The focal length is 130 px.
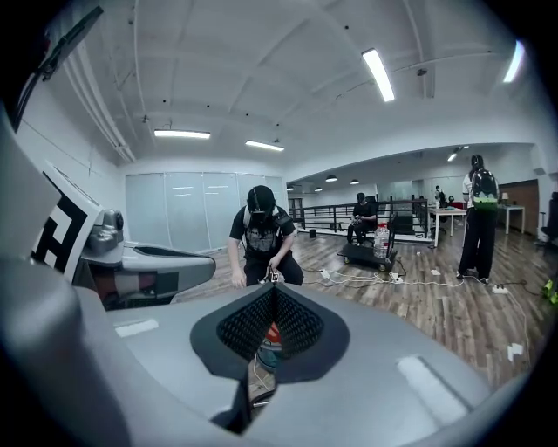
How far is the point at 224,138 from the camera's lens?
386.2cm

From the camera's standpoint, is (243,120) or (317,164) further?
(317,164)

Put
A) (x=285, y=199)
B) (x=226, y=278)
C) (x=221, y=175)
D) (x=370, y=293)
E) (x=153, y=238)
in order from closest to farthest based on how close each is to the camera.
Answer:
(x=370, y=293) < (x=226, y=278) < (x=153, y=238) < (x=221, y=175) < (x=285, y=199)

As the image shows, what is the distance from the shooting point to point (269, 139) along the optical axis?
4.38m

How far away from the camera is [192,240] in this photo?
335.0cm

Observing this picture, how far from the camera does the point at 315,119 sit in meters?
3.40

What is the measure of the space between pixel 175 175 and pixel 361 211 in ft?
16.06

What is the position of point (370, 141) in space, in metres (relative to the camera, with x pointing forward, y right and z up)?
(2.689, 2.404, 1.998)

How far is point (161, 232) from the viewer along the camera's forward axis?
2.85 m

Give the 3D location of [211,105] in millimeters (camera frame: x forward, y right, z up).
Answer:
(2399, -1576, 2764)

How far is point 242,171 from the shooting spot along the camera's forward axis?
14.344ft

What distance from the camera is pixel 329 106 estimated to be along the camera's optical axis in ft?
9.09

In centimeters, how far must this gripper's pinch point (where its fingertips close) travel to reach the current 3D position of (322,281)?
186.5

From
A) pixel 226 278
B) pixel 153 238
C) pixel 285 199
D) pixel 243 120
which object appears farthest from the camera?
pixel 285 199

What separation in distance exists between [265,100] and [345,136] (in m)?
2.38

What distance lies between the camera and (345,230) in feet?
13.83

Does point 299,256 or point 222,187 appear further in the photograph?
point 222,187

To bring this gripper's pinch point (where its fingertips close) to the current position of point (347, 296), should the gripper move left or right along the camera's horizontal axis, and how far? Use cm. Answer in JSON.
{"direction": "right", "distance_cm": 80.7}

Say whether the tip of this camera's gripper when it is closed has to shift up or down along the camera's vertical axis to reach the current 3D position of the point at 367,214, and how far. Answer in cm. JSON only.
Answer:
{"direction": "up", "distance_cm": 16.9}

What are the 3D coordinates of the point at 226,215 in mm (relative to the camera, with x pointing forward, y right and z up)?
(3999, -1586, 136)

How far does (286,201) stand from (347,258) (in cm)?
386.3

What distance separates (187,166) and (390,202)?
558.4cm

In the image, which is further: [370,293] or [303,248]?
[303,248]

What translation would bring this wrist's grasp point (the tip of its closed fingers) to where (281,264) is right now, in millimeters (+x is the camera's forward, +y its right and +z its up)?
(1059, 48, -361)

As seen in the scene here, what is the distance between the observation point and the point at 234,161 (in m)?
4.18

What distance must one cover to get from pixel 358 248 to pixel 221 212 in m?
3.74

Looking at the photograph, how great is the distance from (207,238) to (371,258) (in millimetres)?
3979
